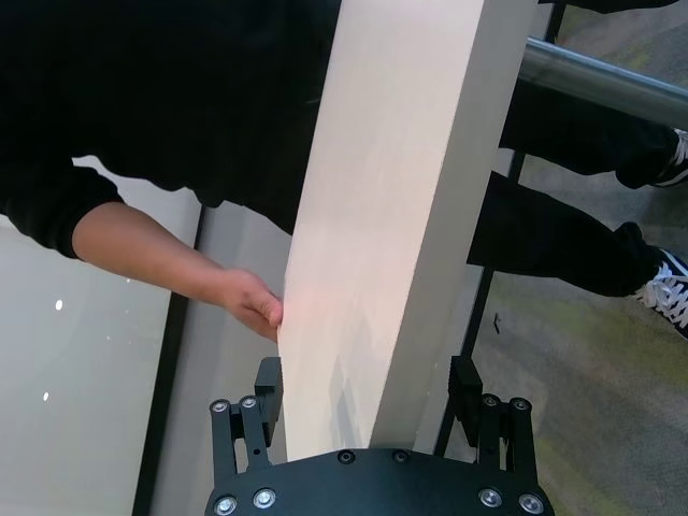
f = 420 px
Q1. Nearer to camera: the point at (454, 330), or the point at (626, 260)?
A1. The point at (626, 260).

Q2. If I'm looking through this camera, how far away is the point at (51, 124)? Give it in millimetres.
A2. 523 mm.

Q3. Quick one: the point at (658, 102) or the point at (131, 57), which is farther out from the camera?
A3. The point at (131, 57).

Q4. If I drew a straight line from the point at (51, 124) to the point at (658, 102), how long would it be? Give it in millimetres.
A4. 642 mm.

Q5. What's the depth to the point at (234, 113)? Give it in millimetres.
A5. 547 mm.

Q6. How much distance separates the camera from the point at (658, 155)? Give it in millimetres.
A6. 778 mm.

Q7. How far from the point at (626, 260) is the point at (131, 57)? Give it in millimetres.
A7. 856 mm.

